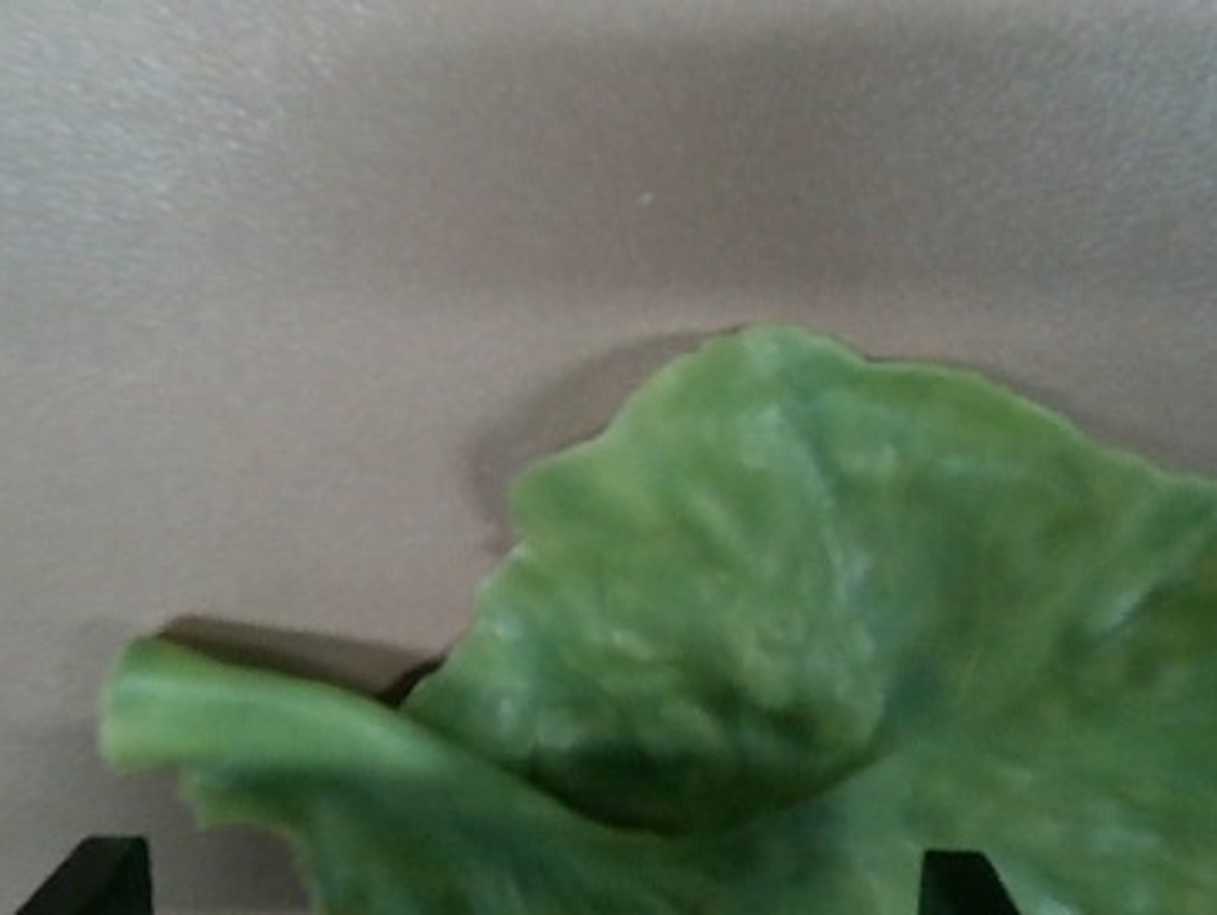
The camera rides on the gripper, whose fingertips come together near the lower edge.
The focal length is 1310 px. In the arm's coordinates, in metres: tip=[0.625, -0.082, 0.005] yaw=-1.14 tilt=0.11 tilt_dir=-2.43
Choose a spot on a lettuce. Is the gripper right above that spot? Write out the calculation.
Lettuce: at (879, 758)
Spot straight below the gripper: (537, 911)
Offset right in the picture: about 0.043 m
Offset up in the picture: about 0.018 m
Picture right, in the arm's axes = (cos(yaw), sin(yaw)) = (cos(-1.14), sin(-1.14)) = (0.418, -0.909)
Picture up, in the arm's axes = (-sin(yaw), cos(yaw)) = (0.909, 0.418)
Move = offset right * picture right + offset up * picture up = 0.043 * (0.418, -0.909) + 0.018 * (0.909, 0.418) = (0.034, -0.032) m
New position = tip + move = (0.625, -0.082) + (0.034, -0.032) = (0.659, -0.114) m
Length of the move = sqrt(0.034^2 + (-0.032)^2) = 0.047 m
Lined up (within 0.02 m)? 0.047 >= 0.02, so no
